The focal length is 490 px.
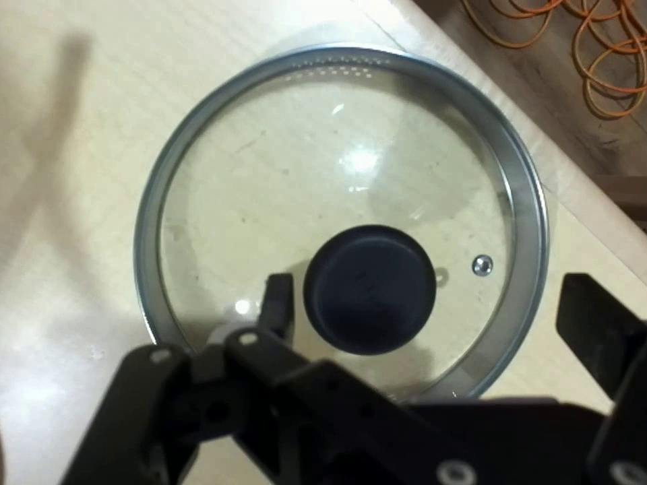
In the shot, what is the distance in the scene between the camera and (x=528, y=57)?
3.671 ft

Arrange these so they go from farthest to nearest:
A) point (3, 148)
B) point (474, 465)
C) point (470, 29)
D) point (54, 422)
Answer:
point (470, 29)
point (54, 422)
point (3, 148)
point (474, 465)

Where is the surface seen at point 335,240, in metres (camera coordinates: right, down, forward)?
(0.005, -0.001, 0.194)

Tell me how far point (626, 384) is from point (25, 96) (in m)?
0.281

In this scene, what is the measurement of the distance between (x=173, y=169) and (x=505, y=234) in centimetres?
19.2

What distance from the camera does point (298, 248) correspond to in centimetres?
28.1

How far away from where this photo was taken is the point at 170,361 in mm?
105

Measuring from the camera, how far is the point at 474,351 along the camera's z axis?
297 millimetres

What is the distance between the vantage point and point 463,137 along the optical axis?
0.914 ft

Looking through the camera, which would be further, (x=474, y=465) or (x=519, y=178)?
(x=519, y=178)

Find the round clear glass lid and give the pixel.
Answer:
[333,195]

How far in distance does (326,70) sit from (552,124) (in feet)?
3.467

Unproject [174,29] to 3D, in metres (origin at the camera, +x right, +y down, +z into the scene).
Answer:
(-0.076, -0.109, 0.256)

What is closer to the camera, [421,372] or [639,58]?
[421,372]

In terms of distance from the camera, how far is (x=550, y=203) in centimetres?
29.1

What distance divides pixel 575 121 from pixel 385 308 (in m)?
1.164

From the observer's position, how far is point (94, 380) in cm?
28.3

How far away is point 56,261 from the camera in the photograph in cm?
26.9
